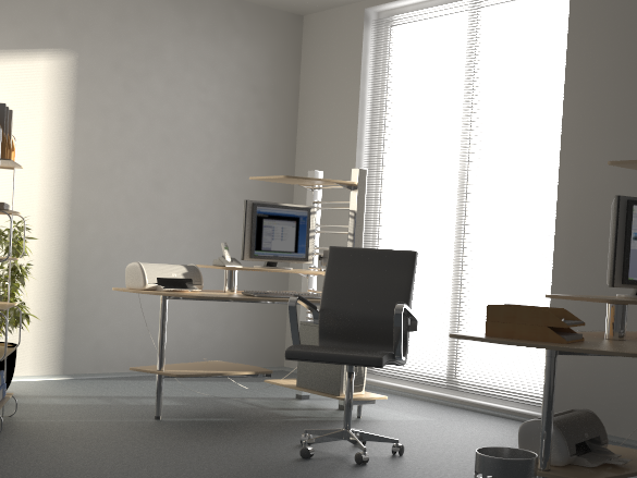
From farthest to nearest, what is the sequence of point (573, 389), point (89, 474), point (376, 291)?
point (573, 389), point (376, 291), point (89, 474)

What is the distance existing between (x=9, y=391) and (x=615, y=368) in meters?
3.82

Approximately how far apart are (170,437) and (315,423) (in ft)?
3.22

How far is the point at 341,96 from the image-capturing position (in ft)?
25.5

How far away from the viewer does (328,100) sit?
26.0 ft

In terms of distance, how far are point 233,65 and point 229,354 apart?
2315 millimetres

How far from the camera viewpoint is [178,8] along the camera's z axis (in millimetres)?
7532

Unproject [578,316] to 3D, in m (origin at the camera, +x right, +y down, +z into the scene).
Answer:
(1.59, 0.47, 5.81)

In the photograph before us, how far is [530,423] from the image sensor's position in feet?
11.4

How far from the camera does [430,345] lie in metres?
6.91

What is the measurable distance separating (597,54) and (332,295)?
227cm

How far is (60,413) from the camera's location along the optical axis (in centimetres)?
561

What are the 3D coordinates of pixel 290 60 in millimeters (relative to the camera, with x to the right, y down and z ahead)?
(-231, -1485, 8175)

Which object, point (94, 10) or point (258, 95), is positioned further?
point (258, 95)

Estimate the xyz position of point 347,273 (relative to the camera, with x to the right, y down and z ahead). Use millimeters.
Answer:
(157, 186, 5123)

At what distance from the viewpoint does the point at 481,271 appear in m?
6.55

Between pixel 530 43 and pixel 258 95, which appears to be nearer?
pixel 530 43

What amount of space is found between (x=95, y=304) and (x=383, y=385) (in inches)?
86.8

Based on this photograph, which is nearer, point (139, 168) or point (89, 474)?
point (89, 474)

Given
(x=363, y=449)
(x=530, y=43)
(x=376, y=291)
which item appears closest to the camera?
(x=363, y=449)

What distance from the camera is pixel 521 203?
6.47m

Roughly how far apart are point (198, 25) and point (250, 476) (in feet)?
14.4

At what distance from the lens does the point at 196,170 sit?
765cm
